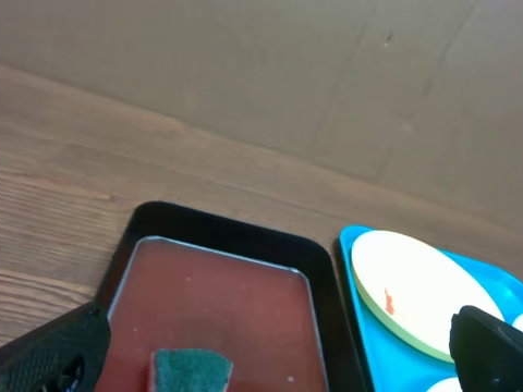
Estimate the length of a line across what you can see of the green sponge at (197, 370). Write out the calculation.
Physical span ≈ 4.8 cm
Endpoints: (149, 370), (230, 370)
Span in pixels = 230 − 149 = 81 px
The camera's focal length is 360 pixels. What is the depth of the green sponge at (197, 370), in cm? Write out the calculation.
Depth = focal length × physical span / span in pixels = 360 × 4.8 / 81 = 21.3 cm
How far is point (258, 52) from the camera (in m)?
0.55
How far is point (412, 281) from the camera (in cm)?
42.7
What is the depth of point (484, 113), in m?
0.62
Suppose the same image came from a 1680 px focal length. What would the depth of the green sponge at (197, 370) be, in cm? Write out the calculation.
Depth = focal length × physical span / span in pixels = 1680 × 4.8 / 81 = 99.6 cm
